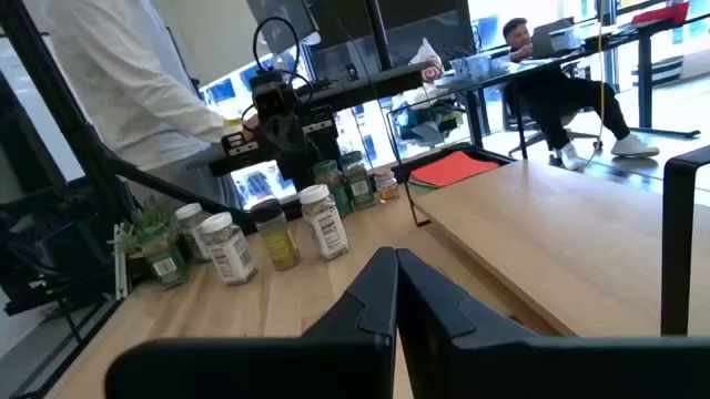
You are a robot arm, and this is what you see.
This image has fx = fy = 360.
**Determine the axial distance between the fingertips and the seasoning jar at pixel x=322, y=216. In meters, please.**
0.380 m

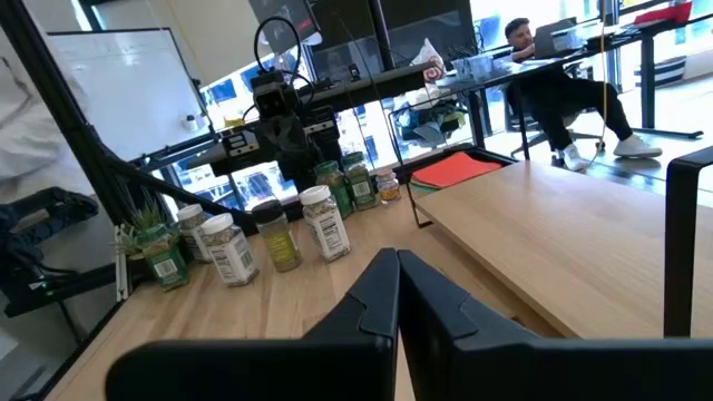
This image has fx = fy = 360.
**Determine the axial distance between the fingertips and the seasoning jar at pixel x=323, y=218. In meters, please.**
0.380 m

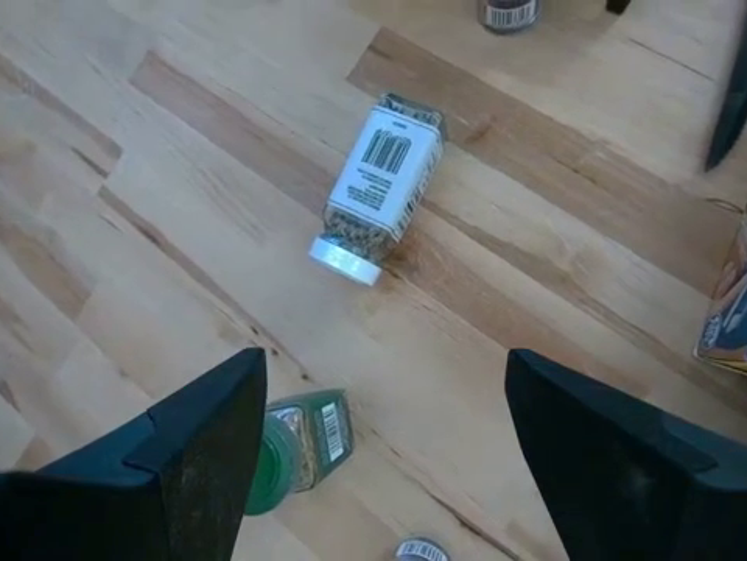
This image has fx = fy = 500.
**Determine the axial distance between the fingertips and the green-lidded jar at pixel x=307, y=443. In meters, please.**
0.106 m

